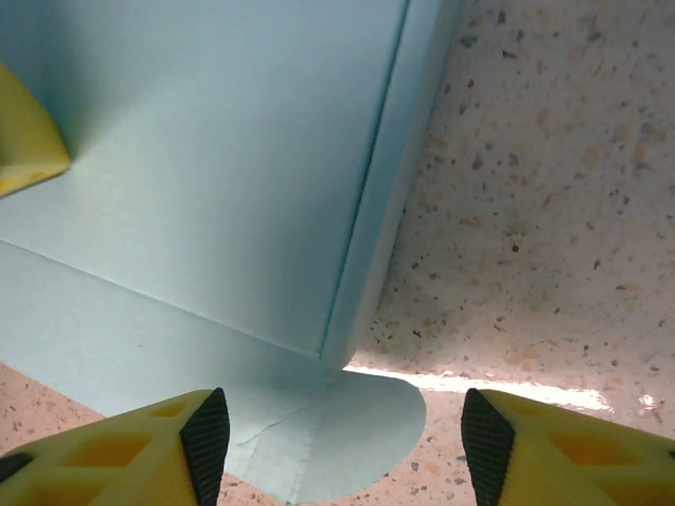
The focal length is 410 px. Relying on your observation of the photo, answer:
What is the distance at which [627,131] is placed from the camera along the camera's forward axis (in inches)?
4.26

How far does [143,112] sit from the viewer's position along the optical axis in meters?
0.112

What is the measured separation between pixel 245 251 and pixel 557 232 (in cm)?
8.8

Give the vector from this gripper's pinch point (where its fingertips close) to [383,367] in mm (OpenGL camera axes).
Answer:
(14, -3, -48)

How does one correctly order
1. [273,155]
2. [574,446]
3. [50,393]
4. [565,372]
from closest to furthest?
1. [574,446]
2. [273,155]
3. [565,372]
4. [50,393]

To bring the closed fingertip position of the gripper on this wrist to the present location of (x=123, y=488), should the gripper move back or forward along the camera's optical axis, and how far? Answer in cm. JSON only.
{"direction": "back", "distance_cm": 3.8}

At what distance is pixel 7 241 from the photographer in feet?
0.446

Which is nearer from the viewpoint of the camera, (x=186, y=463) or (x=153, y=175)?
(x=186, y=463)

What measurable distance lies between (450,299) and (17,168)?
119 mm

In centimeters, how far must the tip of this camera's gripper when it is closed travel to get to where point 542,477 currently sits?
4.4

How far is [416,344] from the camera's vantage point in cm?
13.6

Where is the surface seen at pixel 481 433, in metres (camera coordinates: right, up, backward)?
(0.029, -0.036, -0.083)

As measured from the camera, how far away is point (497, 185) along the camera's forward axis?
0.395 ft

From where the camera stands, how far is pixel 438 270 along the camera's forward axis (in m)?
0.130

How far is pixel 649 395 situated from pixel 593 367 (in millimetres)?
16

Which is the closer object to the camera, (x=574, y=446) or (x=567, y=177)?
(x=574, y=446)

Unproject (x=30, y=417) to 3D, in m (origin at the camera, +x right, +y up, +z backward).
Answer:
(-0.155, -0.081, -0.205)

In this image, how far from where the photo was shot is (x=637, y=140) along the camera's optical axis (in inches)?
4.25

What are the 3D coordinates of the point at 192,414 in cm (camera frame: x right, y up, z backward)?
(-2.7, -2.9, -7.6)

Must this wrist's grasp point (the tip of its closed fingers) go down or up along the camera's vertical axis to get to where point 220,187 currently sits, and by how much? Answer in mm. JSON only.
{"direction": "up", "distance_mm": 53}

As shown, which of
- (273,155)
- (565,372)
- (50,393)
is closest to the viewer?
(273,155)

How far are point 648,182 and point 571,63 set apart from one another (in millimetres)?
38

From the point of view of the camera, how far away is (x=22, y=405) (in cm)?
20.5

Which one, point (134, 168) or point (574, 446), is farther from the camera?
point (134, 168)

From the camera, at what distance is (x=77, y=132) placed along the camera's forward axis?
119 millimetres

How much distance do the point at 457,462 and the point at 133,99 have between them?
0.492 feet

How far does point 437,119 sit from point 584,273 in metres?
0.062
